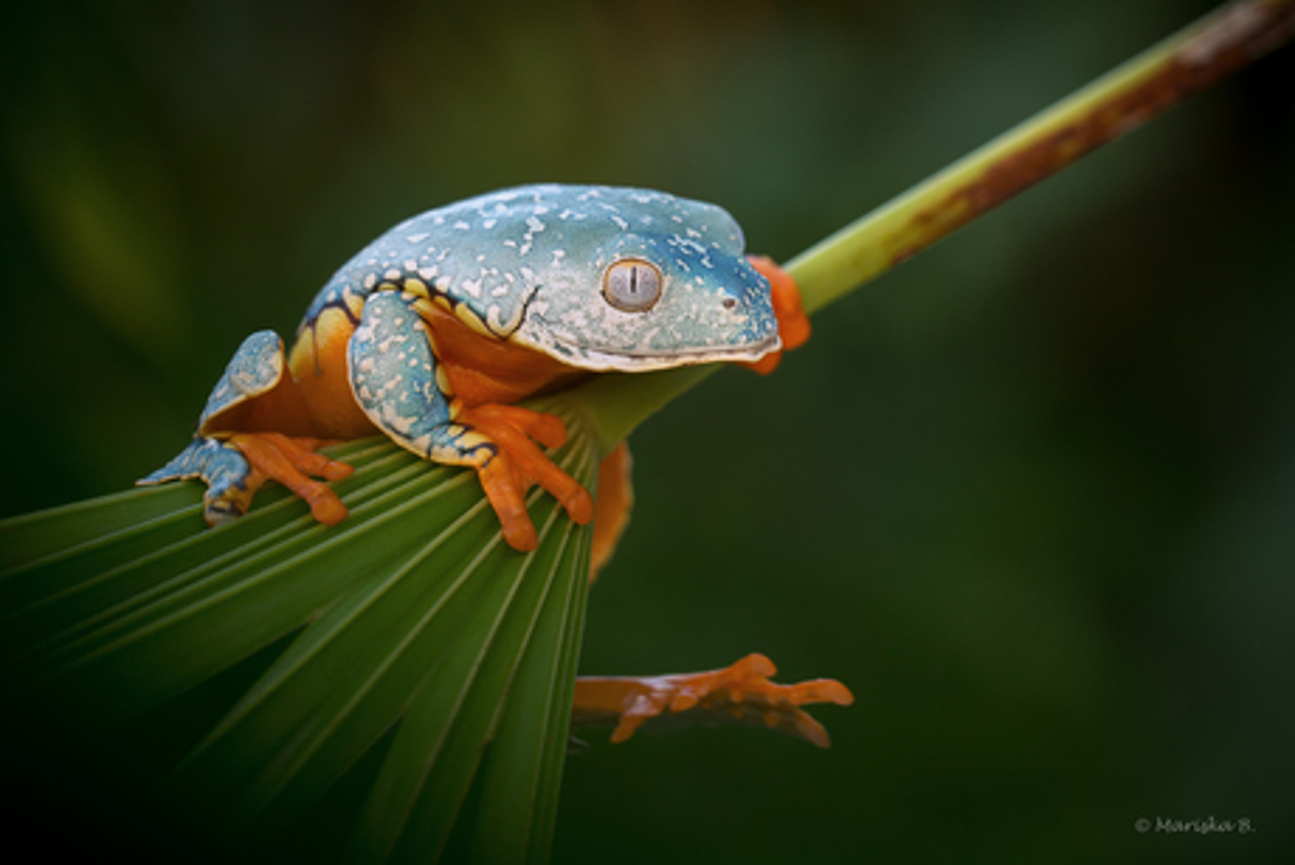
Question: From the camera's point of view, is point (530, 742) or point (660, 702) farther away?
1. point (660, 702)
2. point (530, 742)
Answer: 1

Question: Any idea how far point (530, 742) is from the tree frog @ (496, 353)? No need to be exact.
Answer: 3 cm.

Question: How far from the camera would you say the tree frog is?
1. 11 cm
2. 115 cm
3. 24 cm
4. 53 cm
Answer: 1

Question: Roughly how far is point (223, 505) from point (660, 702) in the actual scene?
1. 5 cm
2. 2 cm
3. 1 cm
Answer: 1

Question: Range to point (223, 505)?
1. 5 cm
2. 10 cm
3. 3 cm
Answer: 2

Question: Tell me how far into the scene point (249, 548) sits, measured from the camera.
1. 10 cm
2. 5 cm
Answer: 1

